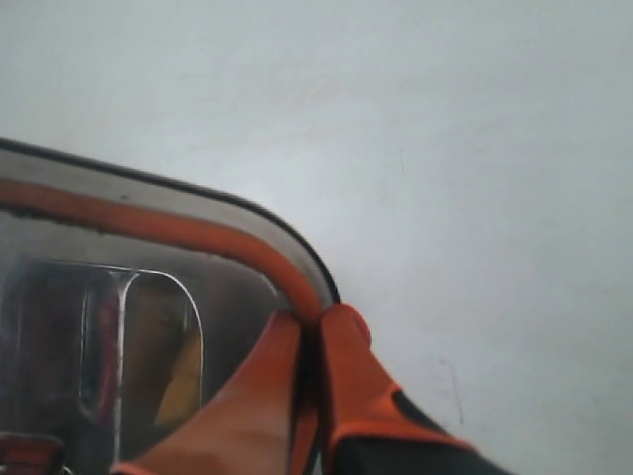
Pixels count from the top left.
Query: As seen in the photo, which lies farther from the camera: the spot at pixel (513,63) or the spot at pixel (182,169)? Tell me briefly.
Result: Farther: the spot at pixel (182,169)
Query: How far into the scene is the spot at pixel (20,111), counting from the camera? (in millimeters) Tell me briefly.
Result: About 487 mm from the camera.
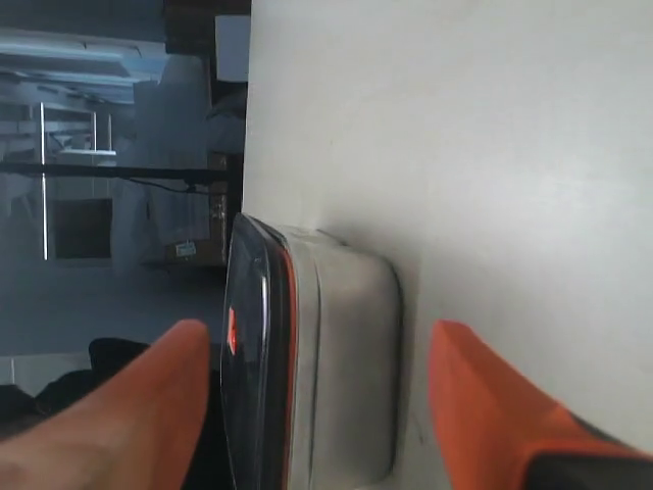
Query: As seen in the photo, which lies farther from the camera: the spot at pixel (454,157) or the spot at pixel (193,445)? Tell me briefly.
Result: Farther: the spot at pixel (454,157)
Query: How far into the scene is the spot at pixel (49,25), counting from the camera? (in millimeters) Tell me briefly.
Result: About 2721 mm from the camera.
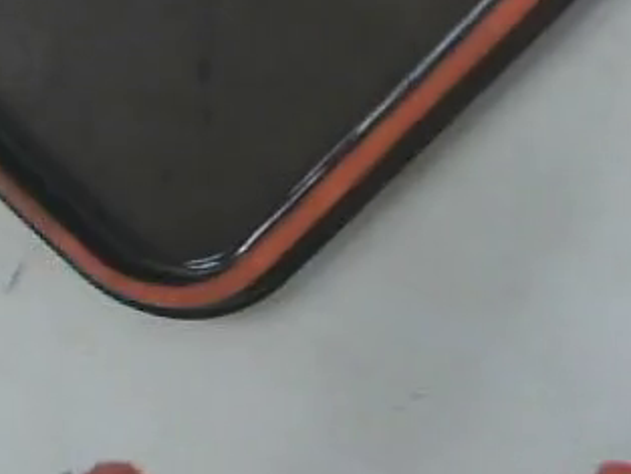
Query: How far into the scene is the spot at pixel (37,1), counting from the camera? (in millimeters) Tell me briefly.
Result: About 266 mm from the camera.
